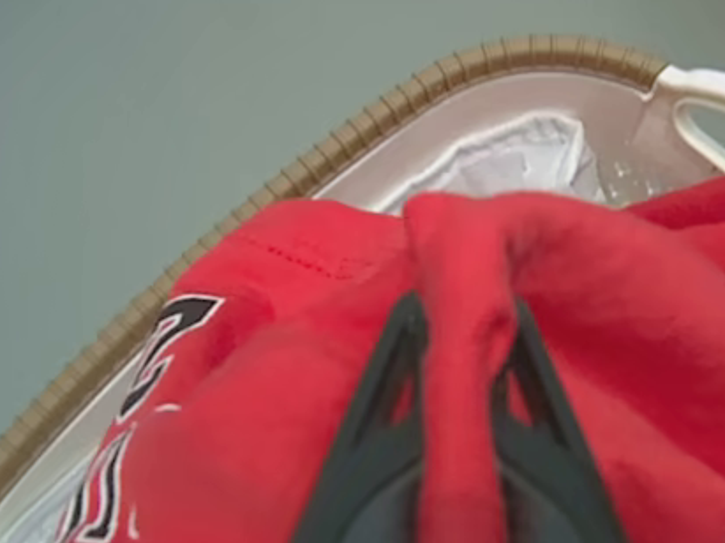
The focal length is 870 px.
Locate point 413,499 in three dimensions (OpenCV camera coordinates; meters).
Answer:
(0.005, 0.020, 0.074)

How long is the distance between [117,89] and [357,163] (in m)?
0.239

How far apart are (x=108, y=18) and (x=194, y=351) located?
37.2cm

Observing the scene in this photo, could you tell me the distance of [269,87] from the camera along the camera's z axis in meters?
0.460

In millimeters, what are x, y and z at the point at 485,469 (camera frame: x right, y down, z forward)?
(11, 17, 74)

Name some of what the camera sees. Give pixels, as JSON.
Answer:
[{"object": "basket", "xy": [295, 175]}]

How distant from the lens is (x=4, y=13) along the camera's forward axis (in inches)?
19.64

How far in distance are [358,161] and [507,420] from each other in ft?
0.678

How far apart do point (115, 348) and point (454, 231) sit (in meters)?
0.186

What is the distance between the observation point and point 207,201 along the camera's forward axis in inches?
17.34

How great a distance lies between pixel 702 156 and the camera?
268mm

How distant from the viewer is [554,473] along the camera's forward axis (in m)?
0.074

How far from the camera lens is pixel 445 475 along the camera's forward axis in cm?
7.4

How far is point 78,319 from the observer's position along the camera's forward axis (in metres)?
0.427

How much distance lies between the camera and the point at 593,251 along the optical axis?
0.106 meters
